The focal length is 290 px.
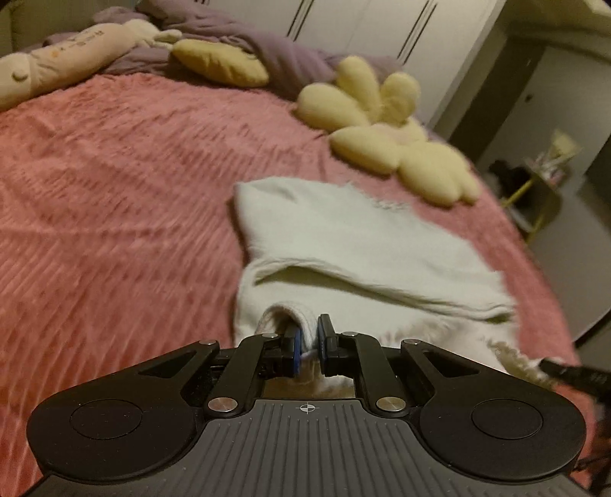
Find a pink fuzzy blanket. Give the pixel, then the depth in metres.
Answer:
(114, 199), 0.269 metres

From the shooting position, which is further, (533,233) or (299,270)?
(533,233)

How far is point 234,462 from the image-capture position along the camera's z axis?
43 mm

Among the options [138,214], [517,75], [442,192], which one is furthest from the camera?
[517,75]

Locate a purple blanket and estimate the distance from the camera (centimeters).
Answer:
(275, 49), 65.9 centimeters

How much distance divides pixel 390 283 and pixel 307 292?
0.10 meters

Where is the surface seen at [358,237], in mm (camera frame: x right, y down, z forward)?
(66, -20, 361)

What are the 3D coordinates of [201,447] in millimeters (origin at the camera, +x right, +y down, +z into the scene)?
(-21, 40, 46)

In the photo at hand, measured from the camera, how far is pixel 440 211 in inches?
21.43

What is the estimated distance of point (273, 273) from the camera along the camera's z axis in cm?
26.0

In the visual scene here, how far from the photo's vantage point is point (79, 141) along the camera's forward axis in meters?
0.31

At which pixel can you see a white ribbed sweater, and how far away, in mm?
(355,245), 348 mm

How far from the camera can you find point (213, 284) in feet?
0.81

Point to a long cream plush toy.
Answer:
(65, 52)

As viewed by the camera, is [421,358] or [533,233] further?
[533,233]

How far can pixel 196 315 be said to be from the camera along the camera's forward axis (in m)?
0.22

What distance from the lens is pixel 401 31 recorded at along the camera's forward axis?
5.052 feet

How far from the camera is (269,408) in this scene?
61mm

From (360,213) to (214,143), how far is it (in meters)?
0.26

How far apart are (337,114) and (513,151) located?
2740 mm

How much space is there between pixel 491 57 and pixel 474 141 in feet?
4.58
